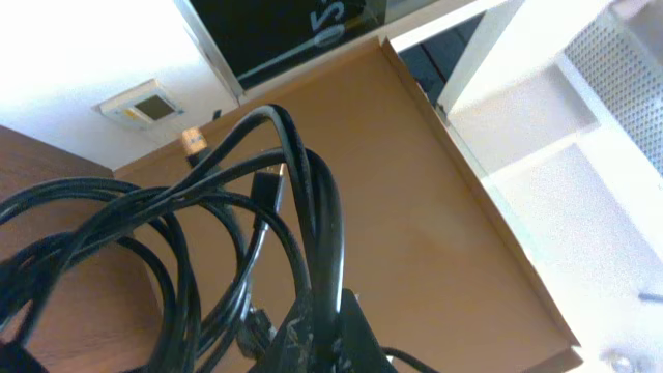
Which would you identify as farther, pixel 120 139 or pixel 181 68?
pixel 120 139

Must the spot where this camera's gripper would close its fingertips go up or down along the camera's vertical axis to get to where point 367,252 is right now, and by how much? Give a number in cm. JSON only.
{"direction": "down", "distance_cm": 11.4}

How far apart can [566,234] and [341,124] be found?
174.1 centimetres

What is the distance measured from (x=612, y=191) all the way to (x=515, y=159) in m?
0.70

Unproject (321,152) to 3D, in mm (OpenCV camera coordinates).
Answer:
(-26, -86, 840)

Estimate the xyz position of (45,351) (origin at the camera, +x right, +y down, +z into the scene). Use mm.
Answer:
(-411, 236, 477)

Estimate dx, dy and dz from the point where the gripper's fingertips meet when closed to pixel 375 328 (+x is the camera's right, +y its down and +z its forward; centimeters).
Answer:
(9.4, 27.2, 62.7)

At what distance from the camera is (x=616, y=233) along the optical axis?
1.91 m

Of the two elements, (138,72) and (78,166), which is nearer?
(138,72)

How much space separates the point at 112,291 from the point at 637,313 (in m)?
2.44

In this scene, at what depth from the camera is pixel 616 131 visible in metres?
1.74

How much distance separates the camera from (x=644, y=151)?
5.312ft

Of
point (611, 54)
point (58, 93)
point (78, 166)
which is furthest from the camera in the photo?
point (611, 54)

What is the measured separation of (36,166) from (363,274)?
68.2 cm

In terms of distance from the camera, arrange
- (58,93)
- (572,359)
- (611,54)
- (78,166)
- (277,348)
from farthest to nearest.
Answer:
(611,54) → (78,166) → (572,359) → (58,93) → (277,348)

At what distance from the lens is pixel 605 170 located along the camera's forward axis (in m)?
2.00

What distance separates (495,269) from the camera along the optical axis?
72.2 cm

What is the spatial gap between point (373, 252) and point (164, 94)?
1.856ft

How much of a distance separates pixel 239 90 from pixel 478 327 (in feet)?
2.63

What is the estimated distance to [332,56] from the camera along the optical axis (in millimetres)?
914

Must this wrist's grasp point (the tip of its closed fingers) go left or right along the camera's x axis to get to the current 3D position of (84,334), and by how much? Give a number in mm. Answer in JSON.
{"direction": "left", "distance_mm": 412}

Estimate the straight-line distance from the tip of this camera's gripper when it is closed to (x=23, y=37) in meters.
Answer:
0.64

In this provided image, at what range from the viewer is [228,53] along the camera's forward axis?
2.603 feet

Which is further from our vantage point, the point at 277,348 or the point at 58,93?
the point at 58,93

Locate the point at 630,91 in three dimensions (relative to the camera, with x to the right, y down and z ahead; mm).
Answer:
(1383, -443, 1542)

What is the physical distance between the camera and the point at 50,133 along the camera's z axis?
665 millimetres

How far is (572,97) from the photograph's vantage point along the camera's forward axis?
193.6cm
